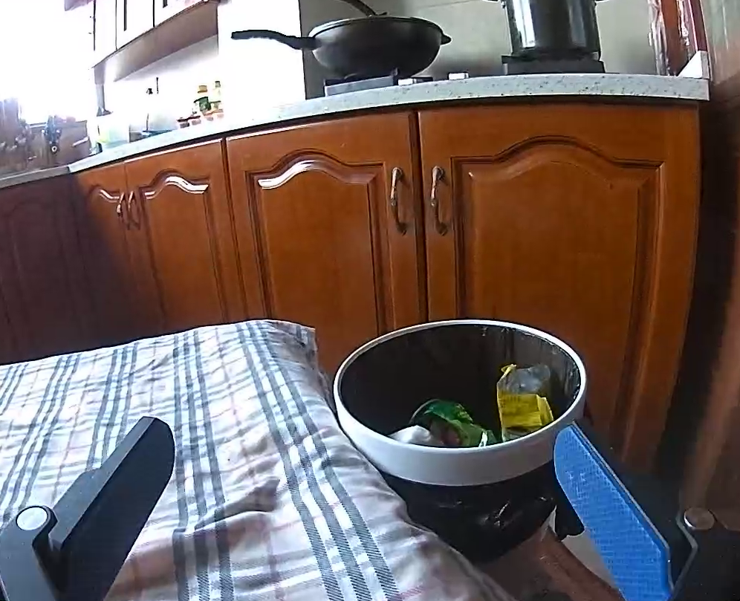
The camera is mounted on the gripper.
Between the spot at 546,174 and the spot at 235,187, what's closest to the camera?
Pretty sure it's the spot at 546,174.
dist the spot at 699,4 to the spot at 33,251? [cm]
Around 202.8 cm, point to point.
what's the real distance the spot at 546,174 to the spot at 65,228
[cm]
Approximately 155.8 cm.
